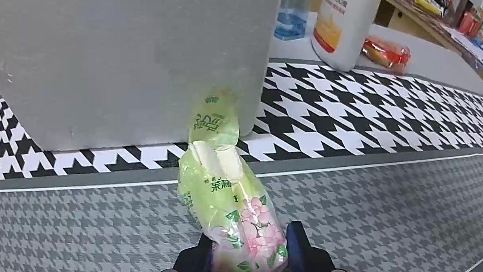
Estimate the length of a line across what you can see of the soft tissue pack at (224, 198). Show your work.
Physical size ≈ 3.8 cm
Endpoints: (188, 211), (262, 185)
Apparent size = √((262 - 188)² + (211 - 185)²) = 78 px
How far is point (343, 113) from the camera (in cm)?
19.8
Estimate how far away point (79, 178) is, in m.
0.14
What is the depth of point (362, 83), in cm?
23.1
